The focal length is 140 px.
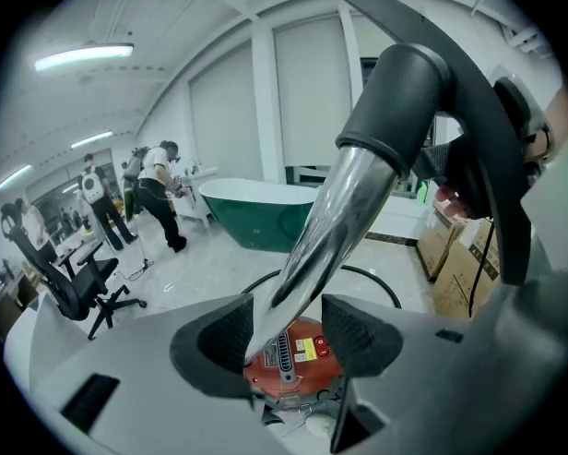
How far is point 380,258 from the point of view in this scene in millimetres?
1104

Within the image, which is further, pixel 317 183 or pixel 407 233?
pixel 317 183

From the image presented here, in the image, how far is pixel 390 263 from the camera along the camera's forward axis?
3.382 feet

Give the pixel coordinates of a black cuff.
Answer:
(401, 93)

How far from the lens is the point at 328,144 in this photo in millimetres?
1317

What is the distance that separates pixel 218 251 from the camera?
4.636ft

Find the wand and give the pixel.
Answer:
(319,233)

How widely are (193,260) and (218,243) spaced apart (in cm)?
35.8

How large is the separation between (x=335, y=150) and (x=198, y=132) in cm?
227.5

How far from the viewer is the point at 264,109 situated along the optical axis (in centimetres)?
123.7

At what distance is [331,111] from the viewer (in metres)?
1.13

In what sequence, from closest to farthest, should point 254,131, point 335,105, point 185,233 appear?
1. point 335,105
2. point 254,131
3. point 185,233

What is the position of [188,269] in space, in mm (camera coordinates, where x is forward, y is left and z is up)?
(1180, 928, -413)

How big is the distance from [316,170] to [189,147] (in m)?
2.25

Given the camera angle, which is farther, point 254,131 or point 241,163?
point 241,163

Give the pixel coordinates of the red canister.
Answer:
[301,357]

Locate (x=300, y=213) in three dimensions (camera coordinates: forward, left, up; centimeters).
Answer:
(108.0, -12.6, 10.9)

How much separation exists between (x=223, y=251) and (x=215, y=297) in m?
0.57

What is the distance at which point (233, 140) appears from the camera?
68.56 inches

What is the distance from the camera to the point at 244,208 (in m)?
1.08
